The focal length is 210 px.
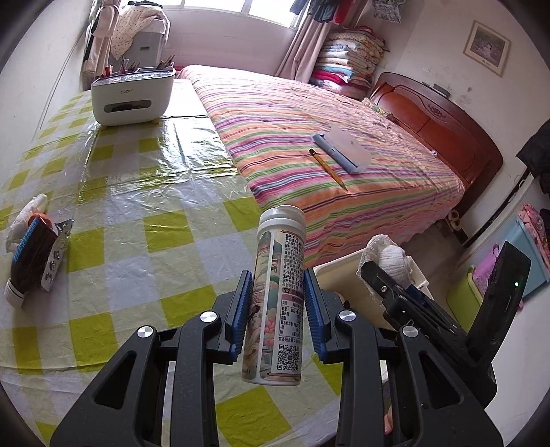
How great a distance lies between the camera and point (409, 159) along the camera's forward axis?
834 millimetres

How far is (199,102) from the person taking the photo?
0.543 metres

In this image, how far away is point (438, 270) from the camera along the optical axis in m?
1.127

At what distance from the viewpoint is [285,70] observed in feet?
7.434

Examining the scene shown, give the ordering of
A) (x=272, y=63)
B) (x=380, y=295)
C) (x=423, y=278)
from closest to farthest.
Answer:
(x=380, y=295)
(x=423, y=278)
(x=272, y=63)

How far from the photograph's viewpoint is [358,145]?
468mm

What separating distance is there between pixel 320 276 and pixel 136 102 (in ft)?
1.584

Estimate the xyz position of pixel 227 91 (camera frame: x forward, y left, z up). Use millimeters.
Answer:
(680, 186, 515)

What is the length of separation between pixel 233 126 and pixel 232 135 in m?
0.048

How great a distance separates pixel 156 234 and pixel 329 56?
2906mm

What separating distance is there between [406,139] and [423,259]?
91.6 centimetres

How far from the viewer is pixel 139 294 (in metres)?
0.171

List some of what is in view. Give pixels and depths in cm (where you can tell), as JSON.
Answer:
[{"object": "pencil", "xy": [328, 170], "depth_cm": 43.1}, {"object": "crumpled white tissue", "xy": [26, 217]}, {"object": "white cap", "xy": [13, 295]}, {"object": "white pen holder", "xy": [132, 96], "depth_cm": 30.3}, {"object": "white tablet tube", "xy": [277, 296], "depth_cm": 9.9}, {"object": "foil pill strip", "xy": [57, 254]}]

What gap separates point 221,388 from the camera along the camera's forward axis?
0.139 meters

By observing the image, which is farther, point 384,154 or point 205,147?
point 384,154

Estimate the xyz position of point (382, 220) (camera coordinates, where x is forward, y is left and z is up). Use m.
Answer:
(0.569, -0.313, 0.017)

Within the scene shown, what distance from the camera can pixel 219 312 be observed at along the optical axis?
3.27 inches

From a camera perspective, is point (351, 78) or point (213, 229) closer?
point (213, 229)
